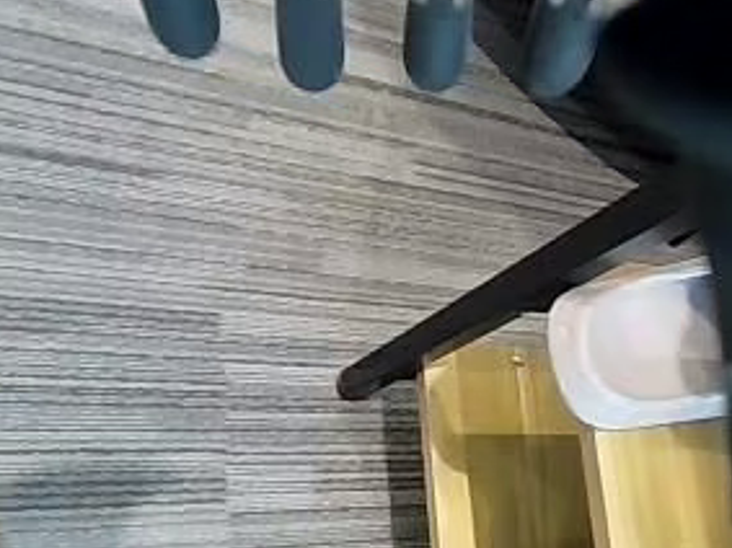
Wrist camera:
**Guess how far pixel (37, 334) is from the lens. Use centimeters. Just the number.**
61.5

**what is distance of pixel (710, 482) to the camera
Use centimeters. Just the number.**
46.3

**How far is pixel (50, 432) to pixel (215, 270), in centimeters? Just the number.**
19.9

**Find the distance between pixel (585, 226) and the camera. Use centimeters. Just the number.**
46.5

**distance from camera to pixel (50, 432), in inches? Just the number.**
23.3

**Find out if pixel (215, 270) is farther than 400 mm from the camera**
Yep.

